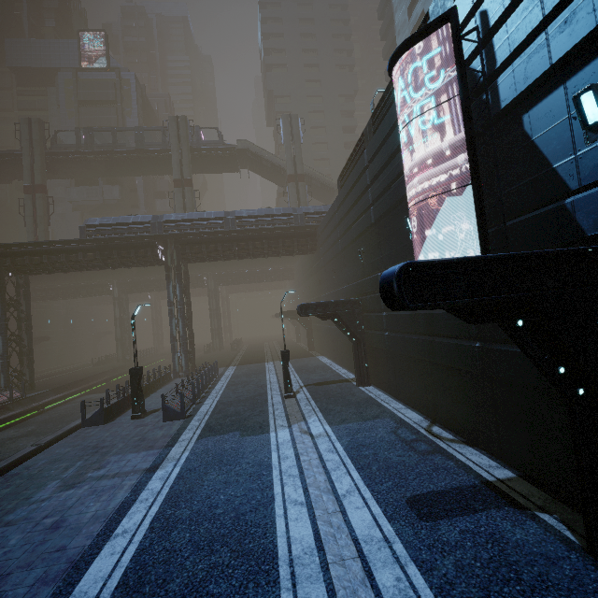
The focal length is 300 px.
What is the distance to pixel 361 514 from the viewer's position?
632 cm

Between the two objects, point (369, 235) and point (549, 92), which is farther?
point (369, 235)

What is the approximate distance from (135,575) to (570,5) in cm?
1236

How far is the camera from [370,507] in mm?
6504

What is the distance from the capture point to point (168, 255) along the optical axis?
25.8 meters

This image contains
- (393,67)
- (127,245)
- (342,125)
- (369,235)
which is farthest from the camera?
(342,125)

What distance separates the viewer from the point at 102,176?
41500mm

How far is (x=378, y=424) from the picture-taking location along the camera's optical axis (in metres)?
11.1

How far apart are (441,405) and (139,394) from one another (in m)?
13.7

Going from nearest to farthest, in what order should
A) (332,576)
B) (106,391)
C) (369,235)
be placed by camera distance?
(332,576) < (369,235) < (106,391)

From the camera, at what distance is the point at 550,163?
5.80 meters

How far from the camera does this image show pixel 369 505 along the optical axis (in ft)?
21.5

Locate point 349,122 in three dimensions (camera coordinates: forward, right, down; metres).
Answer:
(55.41, 9.44, -32.64)

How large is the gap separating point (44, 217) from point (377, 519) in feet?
144

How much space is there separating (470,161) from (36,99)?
243 ft

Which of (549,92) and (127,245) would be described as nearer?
(549,92)

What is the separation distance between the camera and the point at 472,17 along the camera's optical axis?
23.8ft

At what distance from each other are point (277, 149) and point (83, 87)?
32.8 m

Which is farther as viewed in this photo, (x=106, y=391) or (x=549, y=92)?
(x=106, y=391)

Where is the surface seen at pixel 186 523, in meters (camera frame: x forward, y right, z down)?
(6.59, -2.48, 4.95)

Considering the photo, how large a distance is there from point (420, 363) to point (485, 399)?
335 cm

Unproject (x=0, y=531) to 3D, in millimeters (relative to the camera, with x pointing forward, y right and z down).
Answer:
(6980, -6970, 5421)

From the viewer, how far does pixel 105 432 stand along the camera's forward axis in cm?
1331
